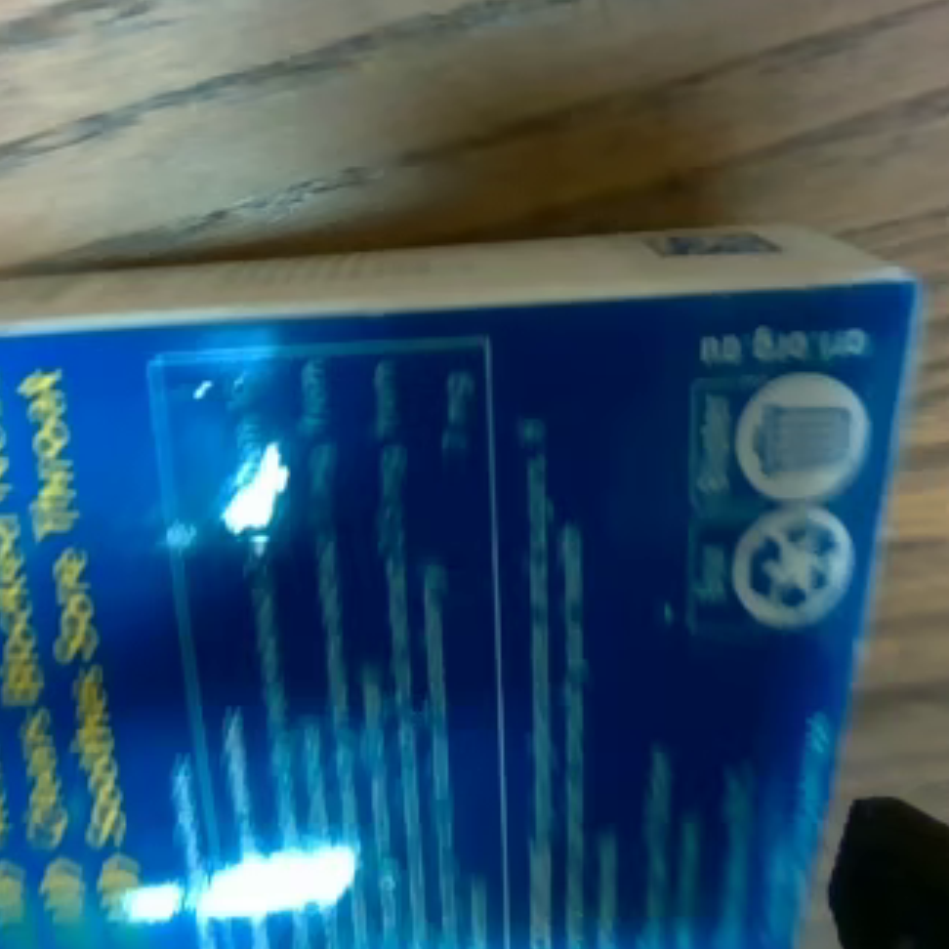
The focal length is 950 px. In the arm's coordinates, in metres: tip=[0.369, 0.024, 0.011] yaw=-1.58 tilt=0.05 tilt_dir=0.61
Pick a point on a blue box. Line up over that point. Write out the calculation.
Blue box: at (347, 552)
Spot straight below the gripper: (373, 851)
Error right in the picture ≈ -0.002 m
Error up in the picture ≈ 0.038 m
Picture right, in the arm's axes = (cos(yaw), sin(yaw)) = (cos(-1.58), sin(-1.58)) = (-0.009, -1.000)
Picture up, in the arm's axes = (-sin(yaw), cos(yaw)) = (1.000, -0.009)
Move = error right × picture right + error up × picture up = -0.002 × (-0.009, -1.000) + 0.038 × (1.000, -0.009) = (0.038, 0.002) m
Goal = tip + move = (0.369, 0.024) + (0.038, 0.002) = (0.407, 0.026) m
Length of the move = √(0.038² + 0.002²) = 0.038 m
Already lined up (within 0.02 m)? 0.038 ≥ 0.02, so no
